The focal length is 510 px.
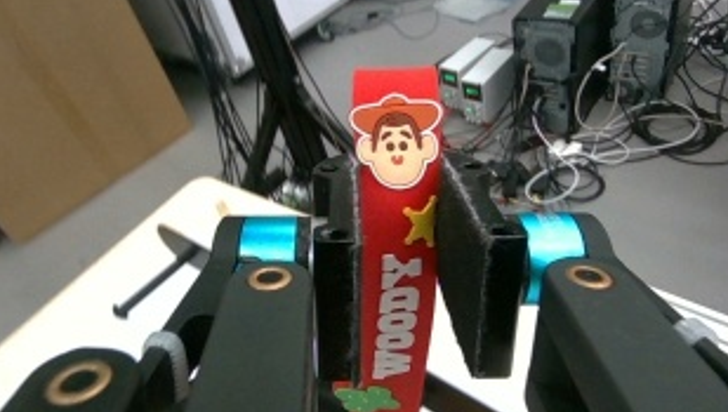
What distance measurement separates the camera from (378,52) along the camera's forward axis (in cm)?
208.3

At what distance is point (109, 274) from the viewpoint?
1.775ft

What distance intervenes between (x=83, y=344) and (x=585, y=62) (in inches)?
52.51

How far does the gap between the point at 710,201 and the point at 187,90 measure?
1916mm

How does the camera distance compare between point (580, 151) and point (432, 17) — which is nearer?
point (580, 151)

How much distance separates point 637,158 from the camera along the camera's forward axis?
1354mm

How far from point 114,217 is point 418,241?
1.74 m

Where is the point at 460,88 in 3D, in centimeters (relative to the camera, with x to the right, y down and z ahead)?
(29.5, -36.2, 156.4)

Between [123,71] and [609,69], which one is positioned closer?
[609,69]

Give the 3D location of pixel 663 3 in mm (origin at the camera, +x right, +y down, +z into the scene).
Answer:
(749, -508, 1279)

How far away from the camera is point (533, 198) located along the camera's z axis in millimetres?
1324

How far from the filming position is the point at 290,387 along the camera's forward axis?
2.08 inches

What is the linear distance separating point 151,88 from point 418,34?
3.580 ft

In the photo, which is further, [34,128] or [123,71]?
[123,71]

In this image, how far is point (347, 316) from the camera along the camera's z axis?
0.08 meters

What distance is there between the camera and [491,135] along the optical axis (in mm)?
1523

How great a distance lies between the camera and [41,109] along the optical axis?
152.8cm

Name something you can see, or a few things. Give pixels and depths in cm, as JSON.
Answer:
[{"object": "red strap", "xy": [392, 286], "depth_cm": 12.0}]
